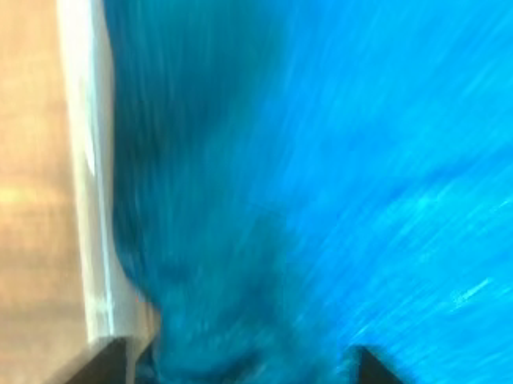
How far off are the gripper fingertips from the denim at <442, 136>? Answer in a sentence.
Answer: The separation between the fingertips and the denim at <442, 136> measures 0.110 meters.
